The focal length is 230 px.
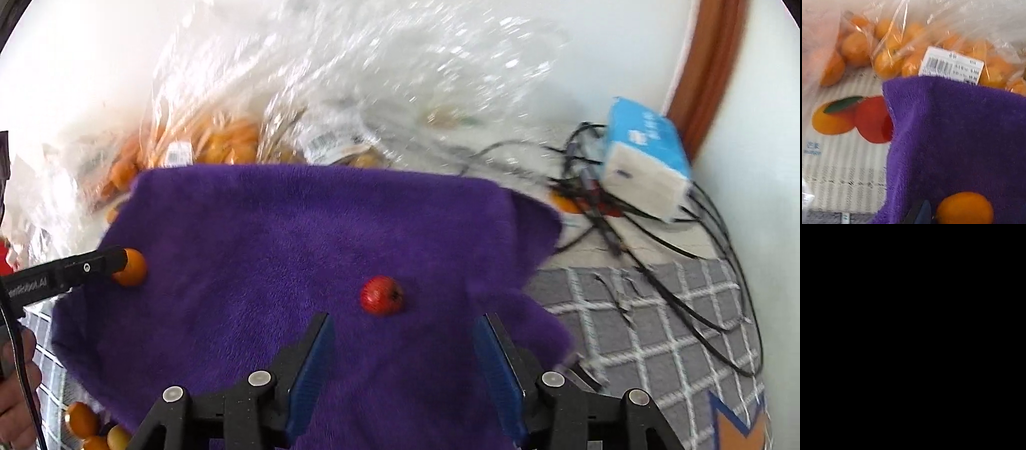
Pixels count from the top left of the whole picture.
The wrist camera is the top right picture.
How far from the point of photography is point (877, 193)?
6.23 inches

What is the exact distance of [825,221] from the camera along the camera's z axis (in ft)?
0.445

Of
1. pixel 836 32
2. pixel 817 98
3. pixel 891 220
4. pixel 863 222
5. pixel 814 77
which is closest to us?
pixel 891 220

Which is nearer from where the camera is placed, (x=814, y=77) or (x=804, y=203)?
(x=804, y=203)

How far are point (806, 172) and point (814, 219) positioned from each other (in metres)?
0.041

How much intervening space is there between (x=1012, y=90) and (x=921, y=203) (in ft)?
0.508

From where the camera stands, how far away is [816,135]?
188mm

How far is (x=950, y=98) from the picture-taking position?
176 millimetres

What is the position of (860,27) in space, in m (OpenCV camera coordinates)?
(-0.064, -0.093, 0.236)

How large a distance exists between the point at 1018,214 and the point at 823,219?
5.67 inches

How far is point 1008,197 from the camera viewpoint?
0.154m

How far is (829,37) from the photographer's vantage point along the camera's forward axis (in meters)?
0.187

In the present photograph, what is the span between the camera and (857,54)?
0.763 feet

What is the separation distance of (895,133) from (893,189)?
0.144 feet

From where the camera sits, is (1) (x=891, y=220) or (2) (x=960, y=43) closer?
(1) (x=891, y=220)

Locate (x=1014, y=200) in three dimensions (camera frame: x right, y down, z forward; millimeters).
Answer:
(76, 68, 153)

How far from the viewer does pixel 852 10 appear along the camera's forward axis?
0.256 m
